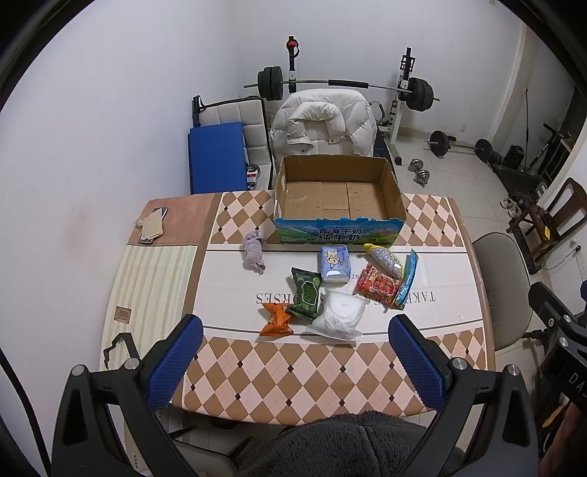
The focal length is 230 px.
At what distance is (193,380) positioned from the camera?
0.435 m

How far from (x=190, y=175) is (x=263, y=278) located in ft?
2.671

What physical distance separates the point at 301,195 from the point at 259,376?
1.702ft

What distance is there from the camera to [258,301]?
53.4 centimetres

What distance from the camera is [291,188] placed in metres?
0.703

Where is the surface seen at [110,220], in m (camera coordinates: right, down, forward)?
(-0.601, -0.094, 0.556)

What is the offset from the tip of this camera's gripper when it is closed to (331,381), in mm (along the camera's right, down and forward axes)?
(80, 253, 299)

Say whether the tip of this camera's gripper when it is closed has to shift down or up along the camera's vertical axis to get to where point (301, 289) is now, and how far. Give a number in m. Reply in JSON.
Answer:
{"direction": "down", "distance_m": 0.057}

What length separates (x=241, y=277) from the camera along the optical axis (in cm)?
56.9

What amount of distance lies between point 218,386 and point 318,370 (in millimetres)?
232

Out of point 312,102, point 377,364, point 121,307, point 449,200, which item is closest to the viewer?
point 377,364

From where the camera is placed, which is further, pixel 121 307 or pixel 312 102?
pixel 312 102

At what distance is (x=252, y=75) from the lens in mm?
1606

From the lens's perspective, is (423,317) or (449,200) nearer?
(423,317)

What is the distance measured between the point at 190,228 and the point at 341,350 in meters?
0.558

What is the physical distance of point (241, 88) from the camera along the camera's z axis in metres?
1.610

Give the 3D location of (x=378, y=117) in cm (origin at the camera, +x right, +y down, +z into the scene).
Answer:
(82.8, -129.7, 184.9)

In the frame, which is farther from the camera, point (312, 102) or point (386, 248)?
point (312, 102)

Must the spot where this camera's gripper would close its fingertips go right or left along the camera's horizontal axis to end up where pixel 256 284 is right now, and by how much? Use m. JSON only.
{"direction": "left", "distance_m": 0.095}

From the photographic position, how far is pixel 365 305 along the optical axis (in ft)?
1.582

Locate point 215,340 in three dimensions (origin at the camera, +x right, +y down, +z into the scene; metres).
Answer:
(-0.189, 0.219, 0.488)

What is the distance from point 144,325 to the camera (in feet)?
1.657

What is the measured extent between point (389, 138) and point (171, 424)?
269.2 cm

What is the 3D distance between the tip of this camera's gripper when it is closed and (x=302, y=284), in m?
0.380

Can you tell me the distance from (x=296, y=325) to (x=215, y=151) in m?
0.936

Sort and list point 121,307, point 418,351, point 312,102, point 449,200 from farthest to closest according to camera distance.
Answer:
1. point 312,102
2. point 449,200
3. point 121,307
4. point 418,351

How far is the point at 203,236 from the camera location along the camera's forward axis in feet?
2.112
